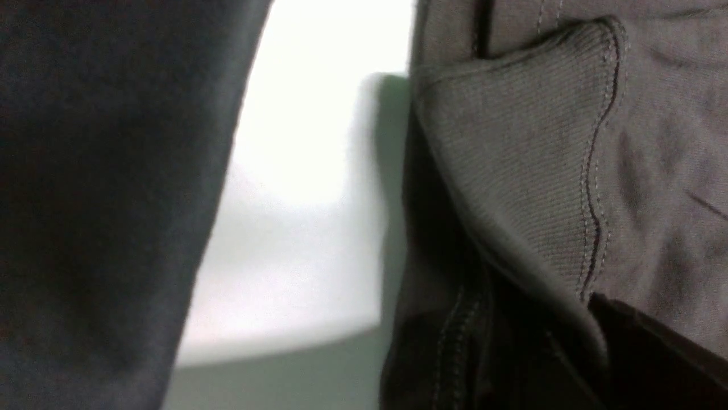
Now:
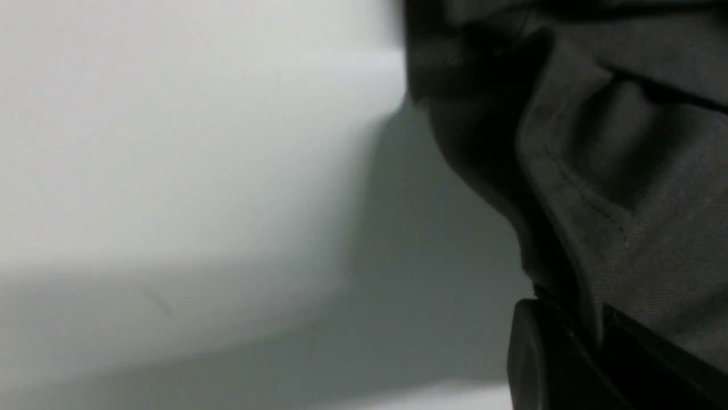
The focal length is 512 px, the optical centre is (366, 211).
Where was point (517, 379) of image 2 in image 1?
on the gripper
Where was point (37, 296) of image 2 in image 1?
out of view
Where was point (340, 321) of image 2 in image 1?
out of view
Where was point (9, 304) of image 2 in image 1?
out of view
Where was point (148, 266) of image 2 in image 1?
out of view
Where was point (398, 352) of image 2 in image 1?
out of view
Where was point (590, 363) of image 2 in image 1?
on the gripper
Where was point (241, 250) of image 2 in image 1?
out of view
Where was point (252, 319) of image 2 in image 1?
out of view
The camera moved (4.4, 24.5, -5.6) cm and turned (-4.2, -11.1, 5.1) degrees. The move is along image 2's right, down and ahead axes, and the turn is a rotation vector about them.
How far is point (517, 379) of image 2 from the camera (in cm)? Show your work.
Same point in image 1: it moves with the camera, so can't triangulate
Estimated depth ≈ 11.2 cm
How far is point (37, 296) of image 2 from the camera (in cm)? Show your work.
Same point in image 1: out of view, so can't triangulate
Estimated depth ≈ 16.6 cm
